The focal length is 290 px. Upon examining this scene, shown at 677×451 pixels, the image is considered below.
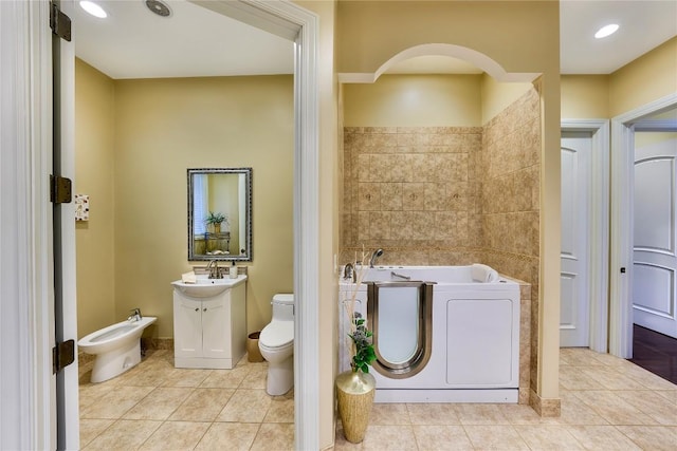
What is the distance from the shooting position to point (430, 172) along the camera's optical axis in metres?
3.07

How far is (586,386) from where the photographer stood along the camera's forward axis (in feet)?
7.64

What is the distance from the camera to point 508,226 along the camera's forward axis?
2.49 metres

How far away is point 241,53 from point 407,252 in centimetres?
244

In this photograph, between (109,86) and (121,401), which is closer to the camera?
(121,401)

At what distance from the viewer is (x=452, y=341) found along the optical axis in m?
2.14

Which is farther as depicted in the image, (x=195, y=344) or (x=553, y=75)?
(x=195, y=344)

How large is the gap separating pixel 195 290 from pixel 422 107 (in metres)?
2.84

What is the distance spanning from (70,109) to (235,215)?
6.72 ft

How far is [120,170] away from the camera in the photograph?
296 cm

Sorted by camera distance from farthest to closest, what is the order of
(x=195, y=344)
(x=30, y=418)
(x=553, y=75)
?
(x=195, y=344) → (x=553, y=75) → (x=30, y=418)

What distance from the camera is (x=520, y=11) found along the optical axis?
1.95 meters

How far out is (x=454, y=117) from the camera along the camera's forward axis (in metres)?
3.05

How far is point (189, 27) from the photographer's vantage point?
2.20 metres

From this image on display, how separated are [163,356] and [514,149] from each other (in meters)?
3.71

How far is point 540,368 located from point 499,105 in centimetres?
217

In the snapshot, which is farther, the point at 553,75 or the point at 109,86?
the point at 109,86

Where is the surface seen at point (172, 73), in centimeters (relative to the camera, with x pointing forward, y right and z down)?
(285, -162, -149)

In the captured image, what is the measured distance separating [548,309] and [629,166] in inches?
73.5

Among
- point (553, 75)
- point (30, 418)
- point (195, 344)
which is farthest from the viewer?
point (195, 344)

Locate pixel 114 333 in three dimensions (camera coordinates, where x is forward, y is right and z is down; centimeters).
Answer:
(262, -201, 97)

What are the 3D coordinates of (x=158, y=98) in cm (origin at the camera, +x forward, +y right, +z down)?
(295, -182, -128)

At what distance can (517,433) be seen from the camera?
5.98ft
